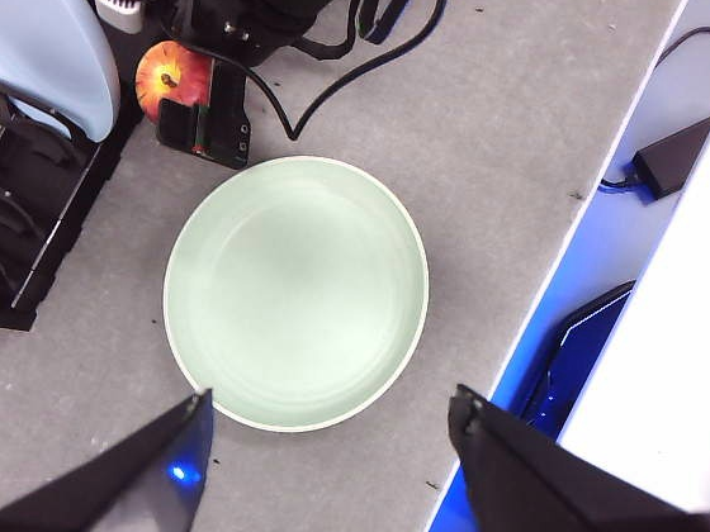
[request] I need the distance between the fingertips and the plate at pixel (296, 289).
[reply] 30.3 centimeters
[request] Should the TCP slide left or right to align with the apple?
[reply] left
[request] camera image wise should i go up or down to be aiming at the apple
[reply] up
